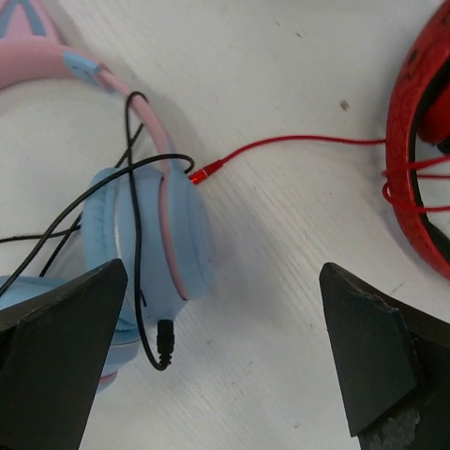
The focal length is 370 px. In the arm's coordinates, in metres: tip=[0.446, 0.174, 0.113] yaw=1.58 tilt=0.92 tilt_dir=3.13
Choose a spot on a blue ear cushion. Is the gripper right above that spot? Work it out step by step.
Blue ear cushion: pixel (187, 216)
Where the gripper would land: (223, 260)
Error right in the picture ≈ -0.017 m
Error up in the picture ≈ 0.025 m
Picture right, in the arm's axes = (cos(yaw), sin(yaw)) = (cos(1.58), sin(1.58)) = (-0.009, 1.000)
Picture up, in the arm's axes = (-sin(yaw), cos(yaw)) = (-1.000, -0.009)
Move = error right · picture right + error up · picture up = -0.017 · (-0.009, 1.000) + 0.025 · (-1.000, -0.009) = (-0.025, -0.017) m
Target = tip + move = (0.446, 0.174) + (-0.025, -0.017) = (0.421, 0.157) m
Length of the move = √((-0.025)² + (-0.017)²) = 0.030 m
Lined up (within 0.02 m)? 0.030 ≥ 0.02, so no
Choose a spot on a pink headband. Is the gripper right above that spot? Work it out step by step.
Pink headband: pixel (19, 49)
Where the gripper would land: (223, 260)
Error right in the picture ≈ -0.121 m
Error up in the picture ≈ 0.124 m
Picture right, in the arm's axes = (cos(yaw), sin(yaw)) = (cos(1.58), sin(1.58)) = (-0.009, 1.000)
Picture up, in the arm's axes = (-sin(yaw), cos(yaw)) = (-1.000, -0.009)
Move = error right · picture right + error up · picture up = -0.121 · (-0.009, 1.000) + 0.124 · (-1.000, -0.009) = (-0.123, -0.122) m
Target = tip + move = (0.446, 0.174) + (-0.123, -0.122) = (0.323, 0.052) m
Length of the move = √((-0.123)² + (-0.122)²) = 0.173 m
Lined up (within 0.02 m)? 0.173 ≥ 0.02, so no
